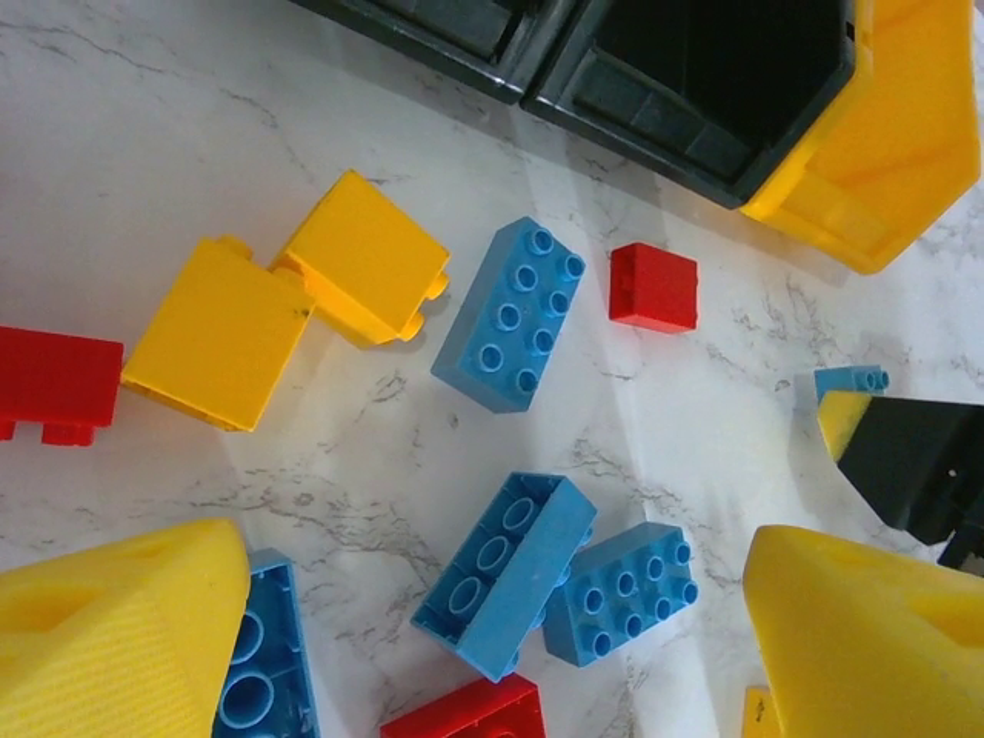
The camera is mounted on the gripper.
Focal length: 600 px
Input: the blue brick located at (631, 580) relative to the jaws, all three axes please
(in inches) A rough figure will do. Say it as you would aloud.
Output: Two inches to the right, four inches down and three inches forward
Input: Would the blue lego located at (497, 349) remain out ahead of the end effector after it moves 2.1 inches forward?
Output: Yes
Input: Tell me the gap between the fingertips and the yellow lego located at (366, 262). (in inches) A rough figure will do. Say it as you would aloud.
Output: Four inches
